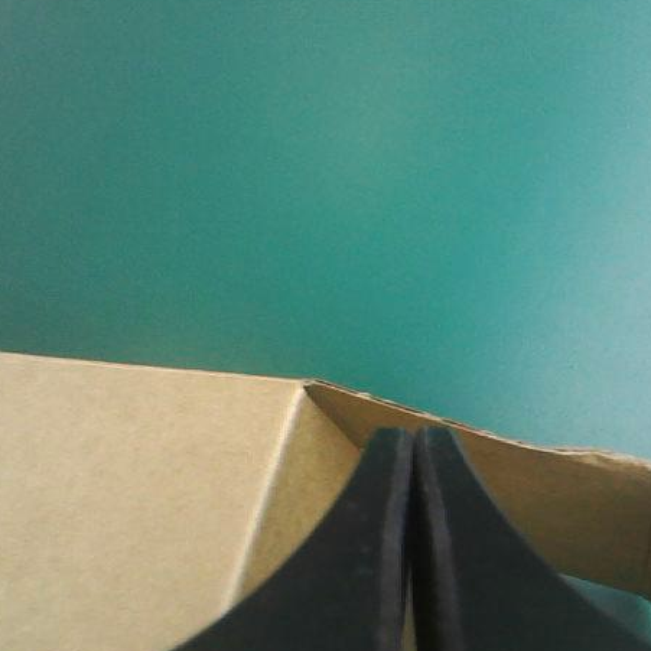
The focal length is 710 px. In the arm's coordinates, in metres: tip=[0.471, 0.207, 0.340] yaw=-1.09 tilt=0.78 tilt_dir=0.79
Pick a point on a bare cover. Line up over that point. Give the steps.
Bare cover: at (378, 152)
Where the gripper would land: (549, 538)
Error right in the picture ≈ -0.090 m
Error up in the picture ≈ 0.224 m
Picture right, in the arm's axes = (cos(yaw), sin(yaw)) = (cos(-1.09), sin(-1.09)) = (0.462, -0.887)
Picture up, in the arm's axes = (-sin(yaw), cos(yaw)) = (0.887, 0.462)
Move = error right × picture right + error up × picture up = -0.090 × (0.462, -0.887) + 0.224 × (0.887, 0.462) = (0.157, 0.183) m
Target = tip + move = (0.471, 0.207) + (0.157, 0.183) = (0.628, 0.390) m
Distance to move = √(0.157² + 0.183²) = 0.241 m
Lined up already (within 0.02 m)? 0.241 ≥ 0.02, so no
